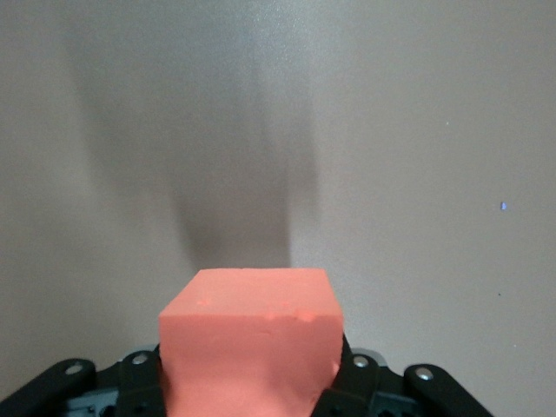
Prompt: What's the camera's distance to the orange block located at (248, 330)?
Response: 11.0 cm

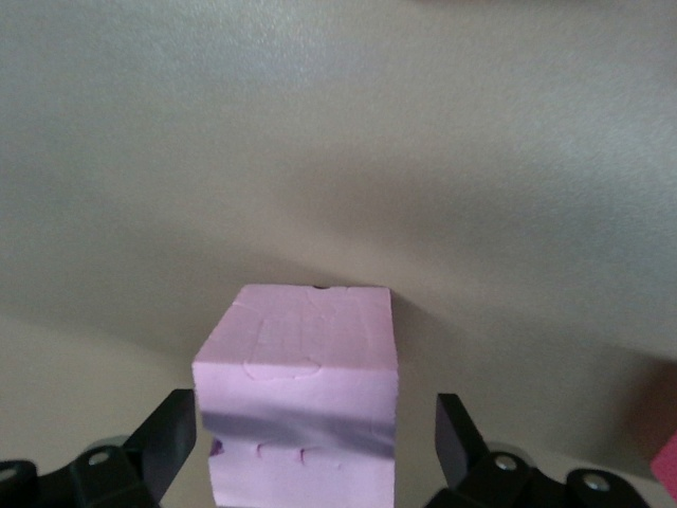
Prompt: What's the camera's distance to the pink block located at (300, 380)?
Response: 12.1 cm

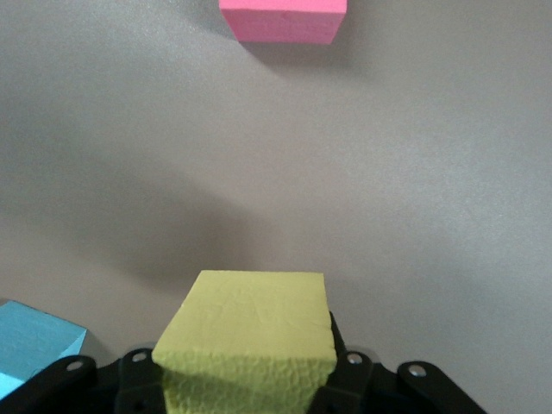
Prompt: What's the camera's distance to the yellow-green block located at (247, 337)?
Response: 11.4 cm

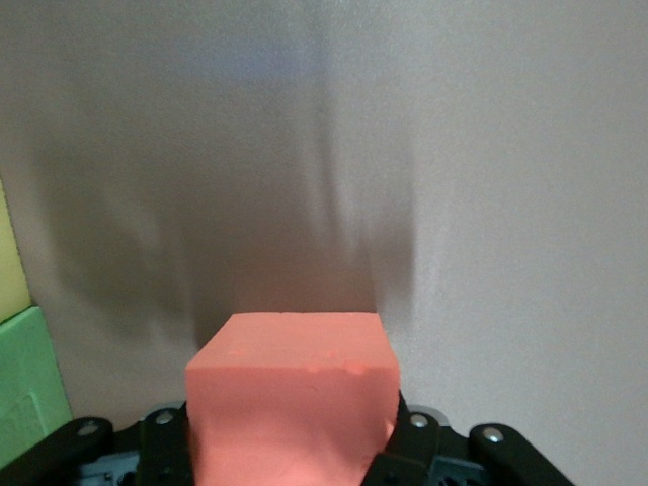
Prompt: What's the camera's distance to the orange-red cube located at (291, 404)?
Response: 10.9 cm

